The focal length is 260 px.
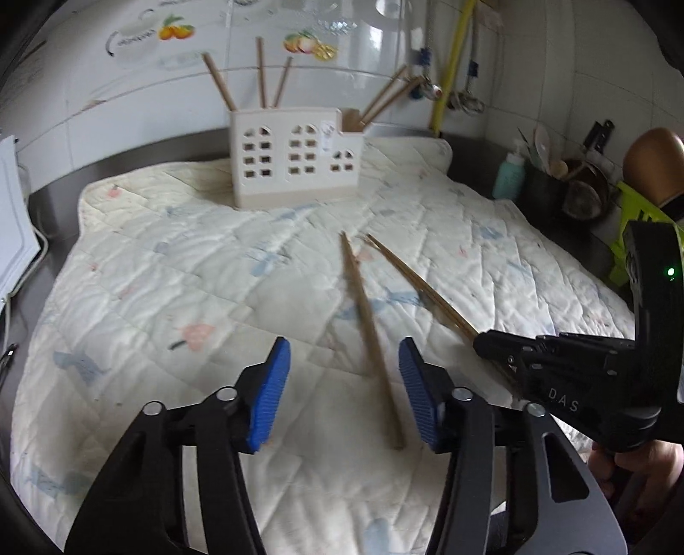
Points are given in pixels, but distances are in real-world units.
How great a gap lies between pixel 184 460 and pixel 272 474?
5.3cm

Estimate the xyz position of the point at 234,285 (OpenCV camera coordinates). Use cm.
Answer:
(-9.8, 0.8, 22.1)

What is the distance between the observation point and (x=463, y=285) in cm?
24.3

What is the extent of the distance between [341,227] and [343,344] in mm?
175

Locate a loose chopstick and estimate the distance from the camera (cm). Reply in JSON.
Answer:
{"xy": [371, 342], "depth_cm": 18.4}

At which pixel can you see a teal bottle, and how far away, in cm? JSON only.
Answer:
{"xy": [509, 175], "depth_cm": 48.0}

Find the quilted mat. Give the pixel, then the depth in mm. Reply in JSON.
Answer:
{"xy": [180, 273], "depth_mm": 226}

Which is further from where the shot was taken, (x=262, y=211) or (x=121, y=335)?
(x=262, y=211)

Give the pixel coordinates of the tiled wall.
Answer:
(86, 111)

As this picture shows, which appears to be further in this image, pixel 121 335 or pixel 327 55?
pixel 327 55

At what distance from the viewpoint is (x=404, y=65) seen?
0.409 metres

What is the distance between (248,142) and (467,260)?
30.9 centimetres

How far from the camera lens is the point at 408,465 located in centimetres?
11.4

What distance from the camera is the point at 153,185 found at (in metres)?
0.335

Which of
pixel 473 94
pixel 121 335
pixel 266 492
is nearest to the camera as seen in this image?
pixel 266 492

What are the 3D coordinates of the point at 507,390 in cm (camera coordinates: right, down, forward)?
(11.7, 8.3, 15.1)

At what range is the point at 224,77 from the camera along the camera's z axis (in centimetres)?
31.3

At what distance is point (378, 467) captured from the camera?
0.114 metres

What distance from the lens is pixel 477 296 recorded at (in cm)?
23.2

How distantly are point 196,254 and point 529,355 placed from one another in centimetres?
30.9

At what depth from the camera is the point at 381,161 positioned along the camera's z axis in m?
0.493
